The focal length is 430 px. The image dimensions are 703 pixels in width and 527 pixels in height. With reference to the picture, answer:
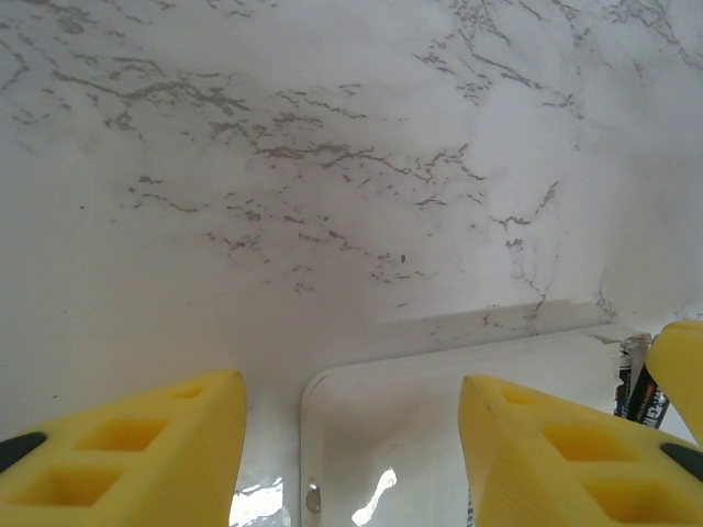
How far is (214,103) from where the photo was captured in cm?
8.7

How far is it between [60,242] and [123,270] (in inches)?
0.44

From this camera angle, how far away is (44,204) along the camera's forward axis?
0.075m

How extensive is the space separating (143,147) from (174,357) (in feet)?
0.136

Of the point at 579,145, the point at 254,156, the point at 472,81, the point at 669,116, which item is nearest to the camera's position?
the point at 254,156

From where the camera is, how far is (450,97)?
0.375 ft

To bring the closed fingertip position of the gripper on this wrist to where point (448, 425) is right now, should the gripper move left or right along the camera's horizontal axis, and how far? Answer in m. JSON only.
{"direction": "right", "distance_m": 0.023}

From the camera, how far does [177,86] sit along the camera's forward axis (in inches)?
3.27

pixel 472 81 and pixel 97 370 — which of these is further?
pixel 472 81

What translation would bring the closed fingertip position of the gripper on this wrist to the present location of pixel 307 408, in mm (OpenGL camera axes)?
(-11, -4, -4)

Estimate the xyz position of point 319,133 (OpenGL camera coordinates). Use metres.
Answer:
(-0.007, 0.029, -0.098)

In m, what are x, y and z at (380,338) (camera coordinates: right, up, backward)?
(0.008, -0.020, -0.110)

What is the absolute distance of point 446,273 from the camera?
0.388 feet

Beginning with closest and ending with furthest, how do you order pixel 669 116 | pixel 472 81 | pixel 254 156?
pixel 254 156
pixel 472 81
pixel 669 116

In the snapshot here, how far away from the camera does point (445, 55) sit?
0.369ft

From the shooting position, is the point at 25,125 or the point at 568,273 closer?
the point at 25,125

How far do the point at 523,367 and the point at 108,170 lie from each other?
0.108m

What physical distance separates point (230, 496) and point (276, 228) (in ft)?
0.184

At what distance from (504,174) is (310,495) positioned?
0.327ft

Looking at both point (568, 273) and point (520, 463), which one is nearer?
point (520, 463)

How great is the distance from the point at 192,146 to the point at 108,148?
0.015m

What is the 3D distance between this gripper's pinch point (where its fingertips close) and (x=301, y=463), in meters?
0.023

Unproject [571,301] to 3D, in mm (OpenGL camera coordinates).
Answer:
(75, -14, -145)

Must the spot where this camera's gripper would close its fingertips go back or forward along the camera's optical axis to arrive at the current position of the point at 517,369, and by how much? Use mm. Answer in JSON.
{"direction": "forward", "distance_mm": 19}

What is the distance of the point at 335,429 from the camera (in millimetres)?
93

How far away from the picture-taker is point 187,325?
0.287 ft

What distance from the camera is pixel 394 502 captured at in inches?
3.80
